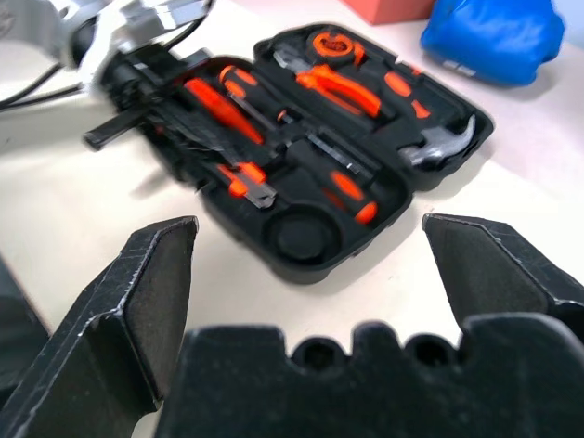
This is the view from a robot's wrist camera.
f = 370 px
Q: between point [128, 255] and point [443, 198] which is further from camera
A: point [443, 198]
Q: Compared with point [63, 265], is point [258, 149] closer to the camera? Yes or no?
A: No.
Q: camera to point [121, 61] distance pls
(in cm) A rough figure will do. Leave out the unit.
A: 28
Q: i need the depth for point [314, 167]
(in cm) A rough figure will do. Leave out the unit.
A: 30
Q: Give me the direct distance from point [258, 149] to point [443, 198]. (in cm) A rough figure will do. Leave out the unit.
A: 17
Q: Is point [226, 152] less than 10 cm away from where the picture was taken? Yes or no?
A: No.
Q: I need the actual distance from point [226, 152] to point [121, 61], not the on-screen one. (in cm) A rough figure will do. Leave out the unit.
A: 11
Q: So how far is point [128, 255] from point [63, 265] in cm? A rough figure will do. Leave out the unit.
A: 21
